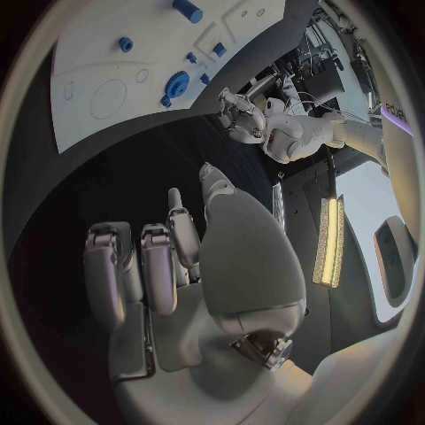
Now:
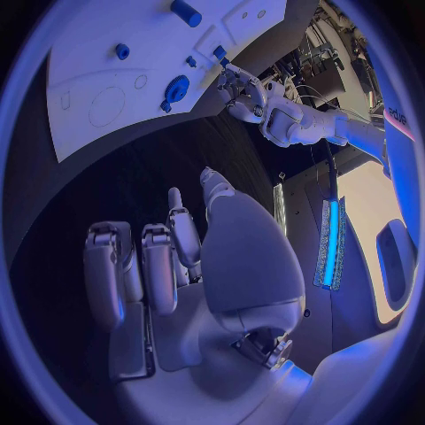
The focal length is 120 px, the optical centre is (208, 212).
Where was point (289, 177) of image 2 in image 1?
[288, 176]
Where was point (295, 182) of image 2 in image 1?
[294, 182]
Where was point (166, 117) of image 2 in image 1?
[166, 112]
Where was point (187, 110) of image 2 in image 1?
[186, 106]
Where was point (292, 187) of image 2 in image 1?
[291, 186]
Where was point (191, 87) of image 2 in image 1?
[191, 83]
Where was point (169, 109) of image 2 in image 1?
[169, 104]
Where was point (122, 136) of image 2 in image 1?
[122, 131]
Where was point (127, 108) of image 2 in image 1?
[129, 101]
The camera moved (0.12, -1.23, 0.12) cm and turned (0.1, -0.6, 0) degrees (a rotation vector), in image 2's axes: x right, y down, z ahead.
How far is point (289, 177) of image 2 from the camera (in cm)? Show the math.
In image 1: (288, 176)
Lens distortion: too large to triangulate
Depth ≈ 243.0 cm
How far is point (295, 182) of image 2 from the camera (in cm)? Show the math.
In image 1: (294, 182)
Lens distortion: too large to triangulate
Depth ≈ 222.1 cm
